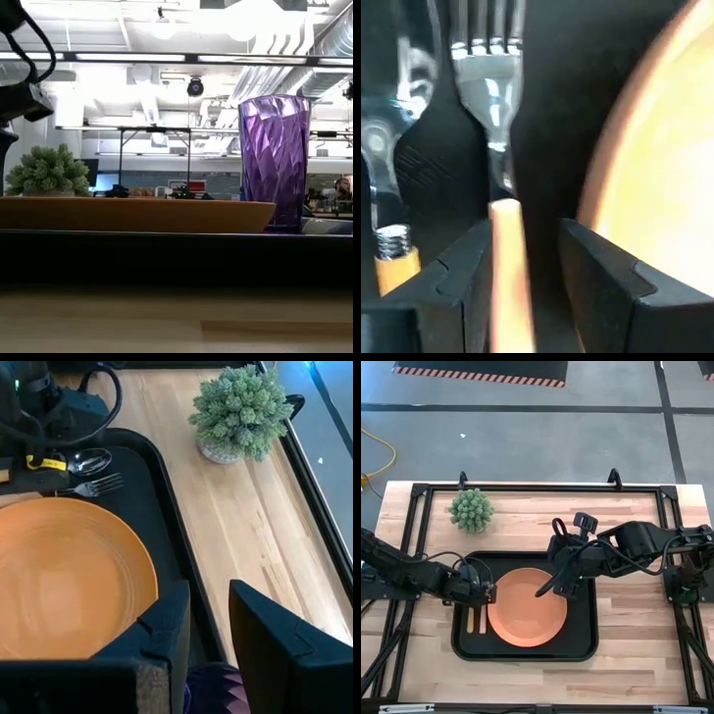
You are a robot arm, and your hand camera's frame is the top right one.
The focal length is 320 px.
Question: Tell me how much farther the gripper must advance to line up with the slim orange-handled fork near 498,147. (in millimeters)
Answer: 11 millimeters

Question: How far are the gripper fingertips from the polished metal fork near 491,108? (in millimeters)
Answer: 45 millimeters

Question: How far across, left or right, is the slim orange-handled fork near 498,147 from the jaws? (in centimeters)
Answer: 1.1 centimeters to the left

